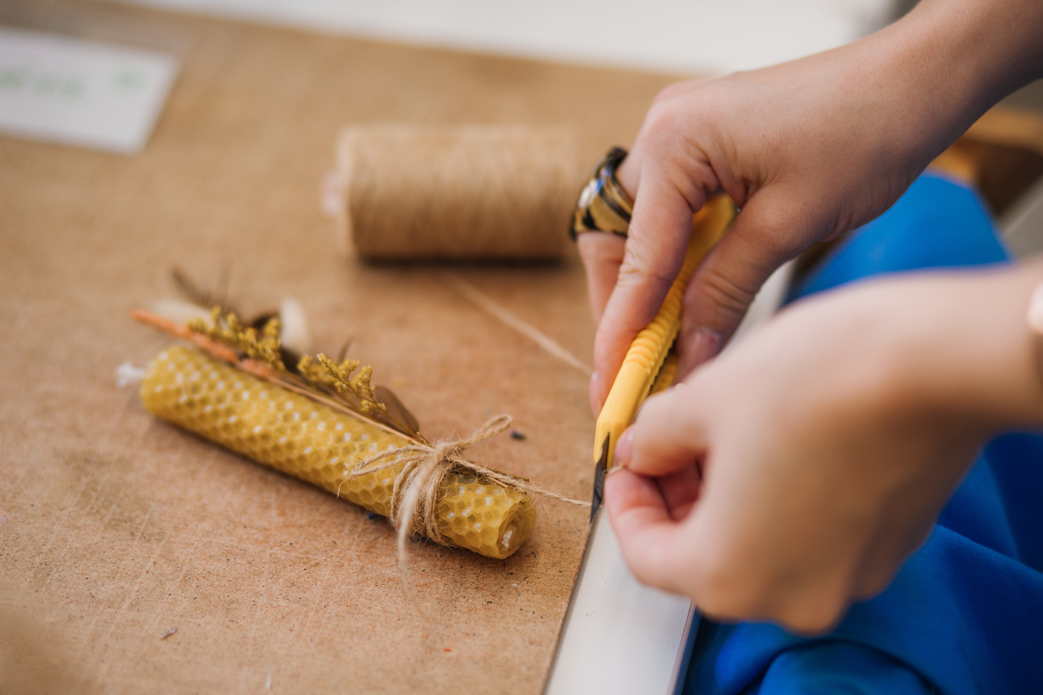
The longest measurement of the dried flower sprig is around 100 millimetres.
The object referred to as the spool of jute twine is roughly 98 millimetres long.
The segment joining the spool of jute twine near (456,191) and the yellow utility knife near (653,347) has a length of 126 millimetres.
